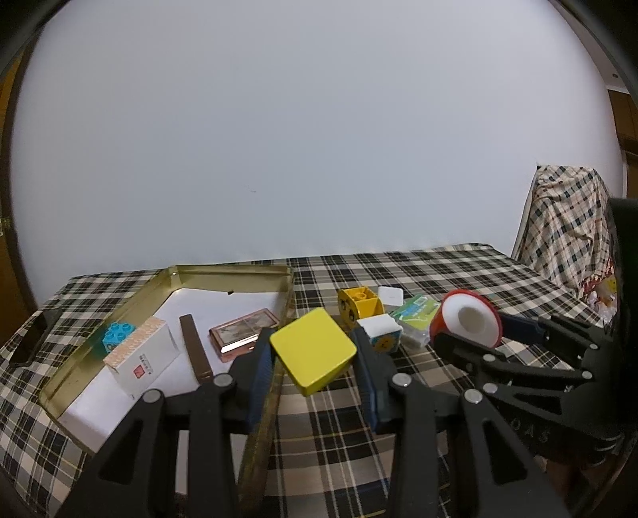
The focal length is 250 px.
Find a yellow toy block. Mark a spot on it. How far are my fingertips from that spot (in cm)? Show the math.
Where the fingertips would meet: at (311, 336), depth ~ 13.1 cm
Yellow toy block: at (359, 305), depth ~ 26.1 cm
Ahead = object depth - fingertip depth = 26.1 - 13.1 = 13.0 cm
Right of the fingertips ~ 5.1 cm
Down from the fingertips ~ 0.1 cm
Straight-line distance = sqrt(ahead**2 + right**2 + down**2) = sqrt(13.0**2 + 5.1**2 + 0.1**2) = 14.0 cm
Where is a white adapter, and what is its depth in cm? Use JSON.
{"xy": [391, 296], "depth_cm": 31.5}
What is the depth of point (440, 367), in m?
0.217
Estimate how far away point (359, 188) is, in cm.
46.2
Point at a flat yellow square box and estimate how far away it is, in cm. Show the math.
Pixel: (313, 350)
Edges: (284, 370), (342, 330)
Size in the image = sqrt((342 - 284)**2 + (370 - 330)**2) = 70 px
Physical size ~ 3.3 cm
Depth = focal length * physical size / size in the image = 250 * 3.3 / 70 = 11.8 cm
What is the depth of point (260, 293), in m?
0.338
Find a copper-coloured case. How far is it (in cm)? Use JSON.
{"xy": [243, 333], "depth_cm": 23.5}
